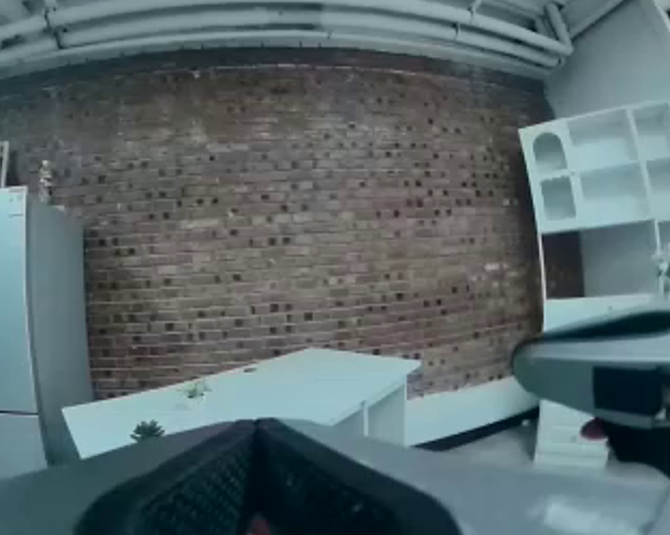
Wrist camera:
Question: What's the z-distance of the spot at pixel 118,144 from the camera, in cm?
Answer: 137.1 centimeters.

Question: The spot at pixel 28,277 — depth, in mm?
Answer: 790 millimeters.

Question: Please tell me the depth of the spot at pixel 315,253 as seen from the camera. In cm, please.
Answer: 167.8 centimeters.

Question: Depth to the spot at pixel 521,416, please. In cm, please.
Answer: 205.4 centimeters.

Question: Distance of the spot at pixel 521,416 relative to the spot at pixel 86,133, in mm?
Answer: 3190 millimeters.

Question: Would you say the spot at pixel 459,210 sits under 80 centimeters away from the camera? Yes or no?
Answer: No.

